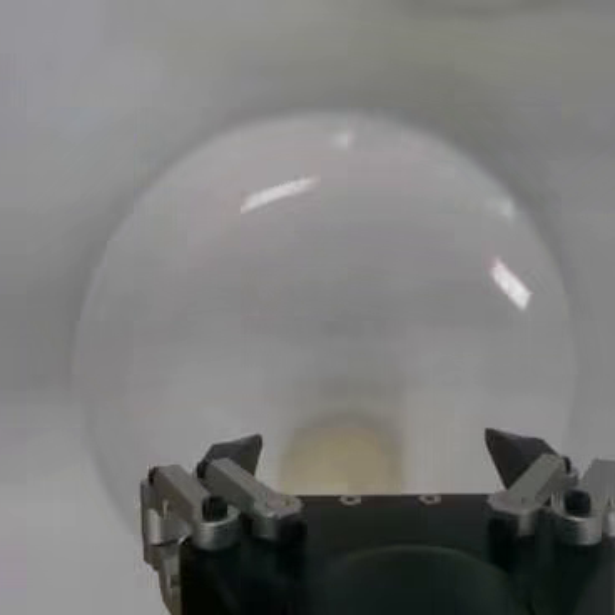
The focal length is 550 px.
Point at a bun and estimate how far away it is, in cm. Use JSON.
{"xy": [343, 457], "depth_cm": 36.2}
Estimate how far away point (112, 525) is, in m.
0.338
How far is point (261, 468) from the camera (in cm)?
35.1
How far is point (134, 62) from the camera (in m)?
0.339
